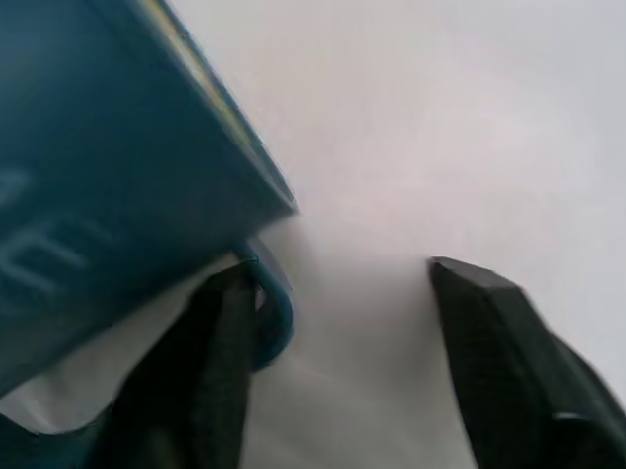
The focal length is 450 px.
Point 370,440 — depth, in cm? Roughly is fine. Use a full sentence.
From the viewpoint of this photo, point 370,440 is 10 cm away.
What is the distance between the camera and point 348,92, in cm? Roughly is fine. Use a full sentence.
Along the camera's viewing axis, point 348,92 is 10 cm out.
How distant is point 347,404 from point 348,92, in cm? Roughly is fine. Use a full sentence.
In the real scene, point 348,92 and point 347,404 are separated by 7 cm, point to point.
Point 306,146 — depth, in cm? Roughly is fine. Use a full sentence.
Point 306,146 appears at a camera distance of 10 cm.
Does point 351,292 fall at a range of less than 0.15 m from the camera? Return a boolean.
True
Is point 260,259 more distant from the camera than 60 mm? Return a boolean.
True
